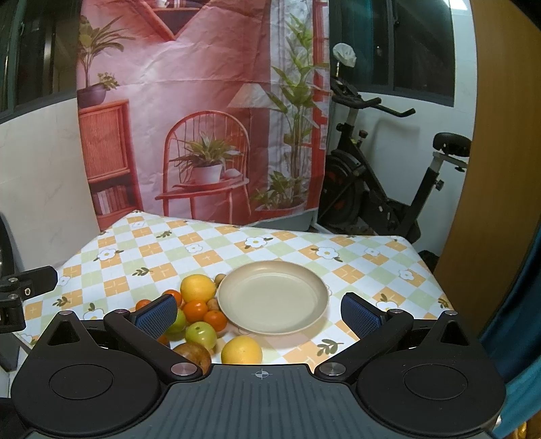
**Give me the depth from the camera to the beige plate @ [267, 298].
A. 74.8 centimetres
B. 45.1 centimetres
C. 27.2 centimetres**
B.

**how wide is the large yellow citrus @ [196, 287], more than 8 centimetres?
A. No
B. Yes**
A.

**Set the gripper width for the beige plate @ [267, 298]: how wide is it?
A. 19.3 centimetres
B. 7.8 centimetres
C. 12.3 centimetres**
A.

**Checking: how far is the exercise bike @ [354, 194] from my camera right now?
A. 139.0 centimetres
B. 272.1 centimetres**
A.

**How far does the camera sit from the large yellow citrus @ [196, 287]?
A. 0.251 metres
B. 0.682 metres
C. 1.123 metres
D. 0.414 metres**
D.

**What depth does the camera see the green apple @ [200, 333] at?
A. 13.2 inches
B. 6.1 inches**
A.

